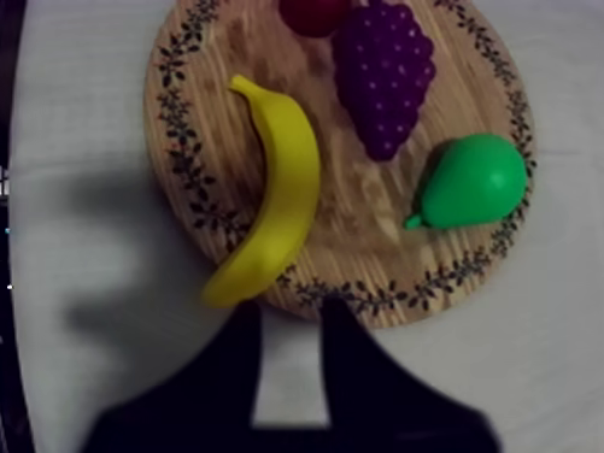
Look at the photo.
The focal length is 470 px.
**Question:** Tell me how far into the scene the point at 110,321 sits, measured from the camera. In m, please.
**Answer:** 0.266m

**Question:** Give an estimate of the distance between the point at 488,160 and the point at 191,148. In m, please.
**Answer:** 0.185m

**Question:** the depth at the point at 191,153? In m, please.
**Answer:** 0.278m

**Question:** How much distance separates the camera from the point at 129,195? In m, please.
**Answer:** 0.276m

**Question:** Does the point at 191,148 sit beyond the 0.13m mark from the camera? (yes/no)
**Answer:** yes

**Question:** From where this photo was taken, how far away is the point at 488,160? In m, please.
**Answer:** 0.277m

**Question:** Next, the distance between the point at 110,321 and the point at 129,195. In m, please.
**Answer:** 0.078m

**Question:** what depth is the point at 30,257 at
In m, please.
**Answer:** 0.257m

